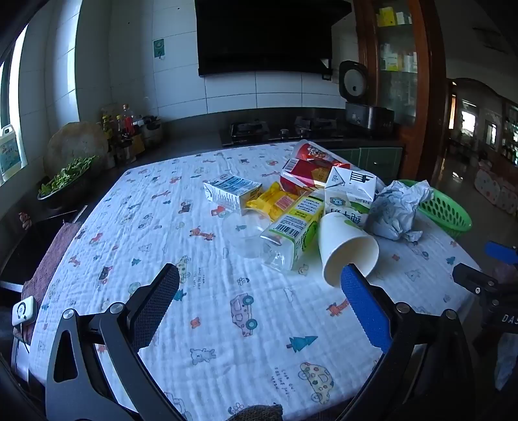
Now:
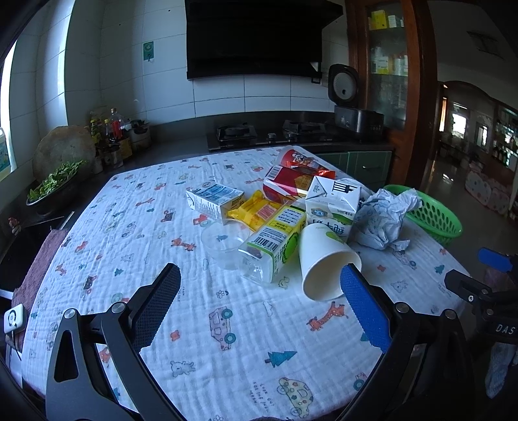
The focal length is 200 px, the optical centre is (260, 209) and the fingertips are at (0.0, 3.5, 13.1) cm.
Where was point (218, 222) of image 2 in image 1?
[236, 213]
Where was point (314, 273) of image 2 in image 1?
[333, 260]
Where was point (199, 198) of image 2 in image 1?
[218, 189]
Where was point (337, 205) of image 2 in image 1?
[355, 194]
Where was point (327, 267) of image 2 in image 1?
[346, 253]
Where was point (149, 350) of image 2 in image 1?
[168, 338]
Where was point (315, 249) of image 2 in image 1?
[335, 237]
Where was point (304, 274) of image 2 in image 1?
[324, 261]
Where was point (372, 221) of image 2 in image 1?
[386, 212]
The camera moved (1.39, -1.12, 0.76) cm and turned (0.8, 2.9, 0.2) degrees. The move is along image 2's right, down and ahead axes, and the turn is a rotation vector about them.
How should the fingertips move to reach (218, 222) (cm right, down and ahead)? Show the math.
Same point in image 1: (236, 213)
Lens distortion: small
With the camera's turn undone = (236, 213) rotated by (-0.8, -2.9, -0.2) degrees = (226, 216)
Shift in x = 226 - 218 = 8 px, too small to triangulate
Estimated depth ≈ 36.1 cm
Right of the camera ≈ -7.8 cm
Down from the camera ≈ 2.5 cm
Offset = (right, down, depth) - fingertips = (-7.8, 2.5, 36.1) - (0.0, 3.5, 13.1) = (-7.8, -1.0, 23.0) cm
Between the fingers? no
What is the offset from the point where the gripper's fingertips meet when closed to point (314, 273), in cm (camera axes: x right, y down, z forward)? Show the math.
Same point in image 1: (333, 260)
Lens distortion: too large to triangulate
Estimated depth ≈ 20.0 cm
Right of the camera ≈ 5.7 cm
Down from the camera ≈ 6.9 cm
Offset = (right, down, depth) - fingertips = (5.7, 6.9, 20.0) - (0.0, 3.5, 13.1) = (5.7, 3.4, 6.9) cm
Between the fingers? no
